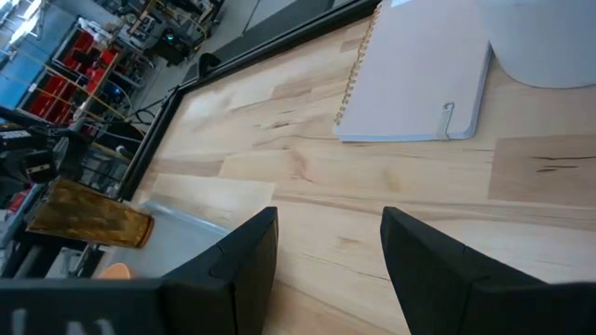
Please determine how far apart the surface at <14, 249> and the surface at <53, 205> are.
A: 197.3 centimeters
B: 101.1 centimeters
-> B
I'd like the distance from the camera to the surface at <53, 205>.
A: 86.8 centimeters
B: 43.5 centimeters
-> B
How far does the camera sit from the surface at <517, 184>?
A: 36.3 centimeters
B: 8.7 centimeters
C: 17.8 centimeters
-> C
Is the surface at <366, 202> or the surface at <14, 249> the nearer one?
A: the surface at <14, 249>
B: the surface at <366, 202>
-> B
Judging from the image, how far is the surface at <366, 202> from the surface at <517, 184>?
A: 18.3 centimeters
B: 31.5 centimeters
C: 10.6 centimeters
-> C
At what distance from the camera does the surface at <561, 163> appear?
A: 16.7 centimeters
B: 9.4 centimeters
C: 5.3 centimeters
D: 3.0 centimeters
-> A
Determine whether the surface at <408, 167> is located at a distance greater than 33 centimeters from the camera.
A: No
B: Yes
-> A
What depth would a depth sensor at the camera report for the surface at <334, 259>?
A: 24.7 centimeters
B: 50.9 centimeters
-> A
